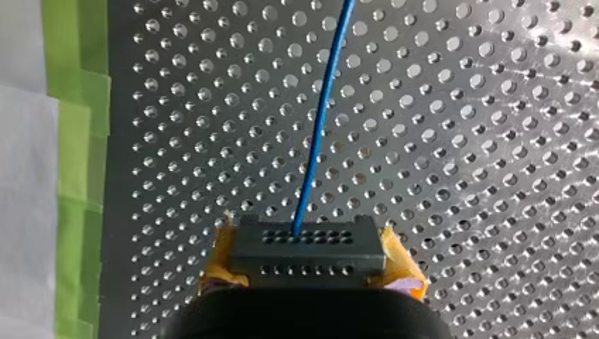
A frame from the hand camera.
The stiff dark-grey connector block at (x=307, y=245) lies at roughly 12 cm from the camera.
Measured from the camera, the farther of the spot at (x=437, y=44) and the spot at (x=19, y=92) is the spot at (x=19, y=92).
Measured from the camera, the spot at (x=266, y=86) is 30 cm away.
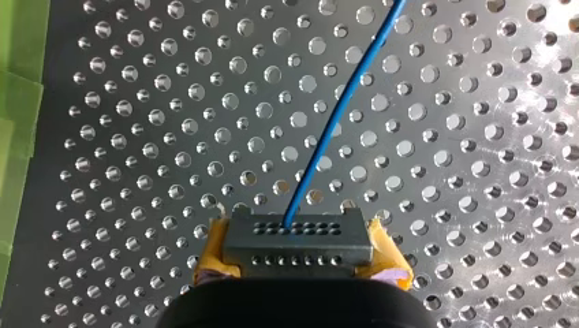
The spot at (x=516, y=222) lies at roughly 22 cm from the camera.
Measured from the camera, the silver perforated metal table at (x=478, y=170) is 22 cm away.
